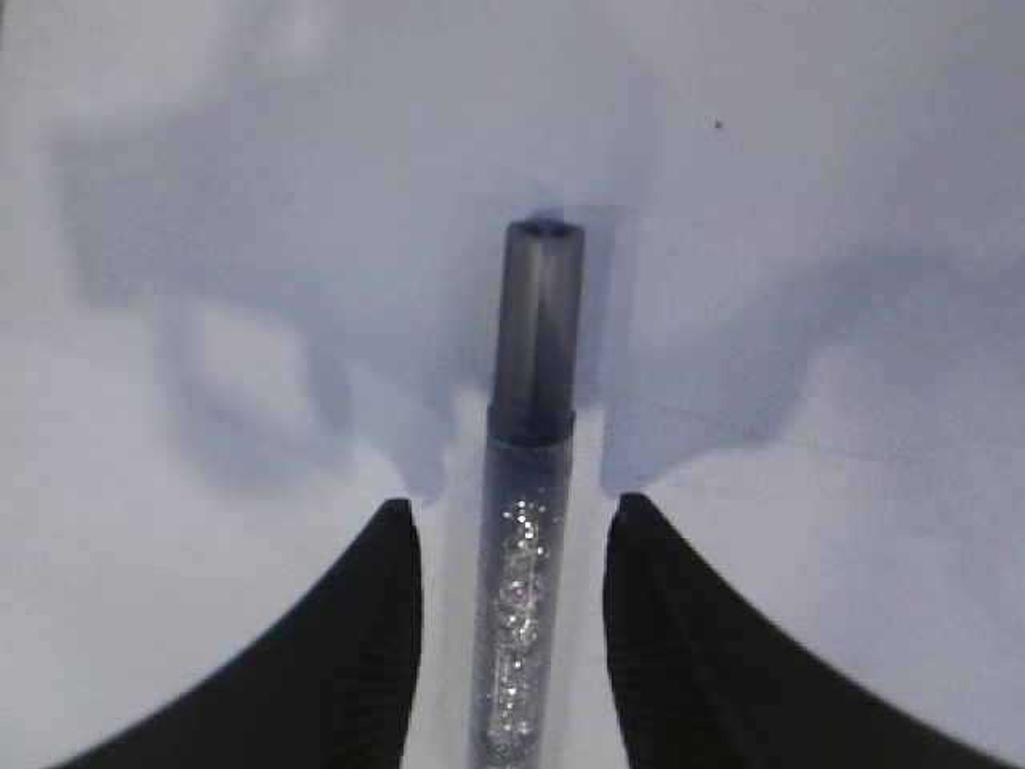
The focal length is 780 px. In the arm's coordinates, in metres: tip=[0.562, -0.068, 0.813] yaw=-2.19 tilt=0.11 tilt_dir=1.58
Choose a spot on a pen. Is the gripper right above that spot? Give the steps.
Pen: pixel (529, 547)
Spot straight below the gripper: (510, 495)
Gap right in the picture ≈ 0.003 m
Gap up in the picture ≈ -0.010 m
Picture right, in the arm's axes = (cos(yaw), sin(yaw)) = (cos(-2.19), sin(-2.19)) = (-0.580, -0.814)
Picture up, in the arm's axes = (-sin(yaw), cos(yaw)) = (0.814, -0.580)
Move = gap right * picture right + gap up * picture up = 0.003 * (-0.580, -0.814) + (-0.010) * (0.814, -0.580) = (-0.010, 0.003) m
New position = tip + move = (0.562, -0.068) + (-0.010, 0.003) = (0.552, -0.065) m
Length of the move = sqrt((-0.010)^2 + 0.003^2) = 0.010 m
Lined up (within 0.02 m)? 0.010 < 0.02, so yes
